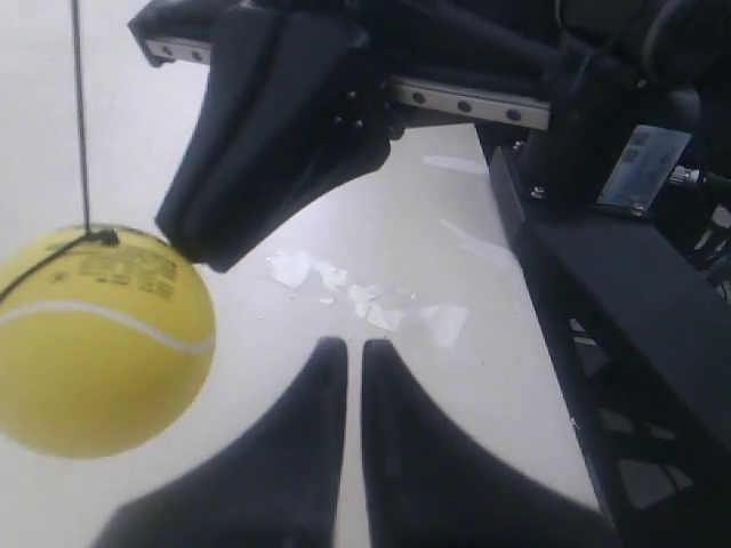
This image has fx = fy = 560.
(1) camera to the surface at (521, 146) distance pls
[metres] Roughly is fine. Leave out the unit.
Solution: 0.44
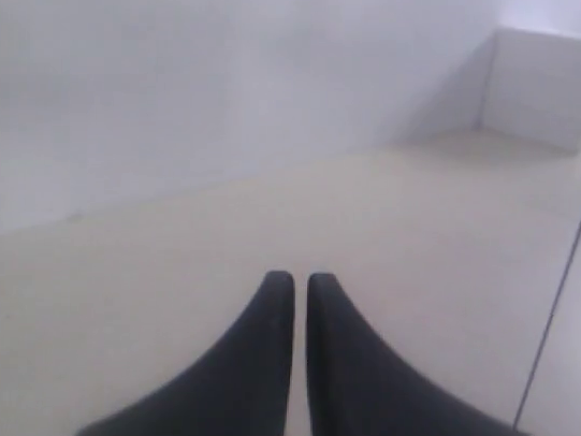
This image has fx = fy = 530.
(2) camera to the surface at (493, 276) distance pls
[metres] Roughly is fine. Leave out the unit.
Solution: 0.61
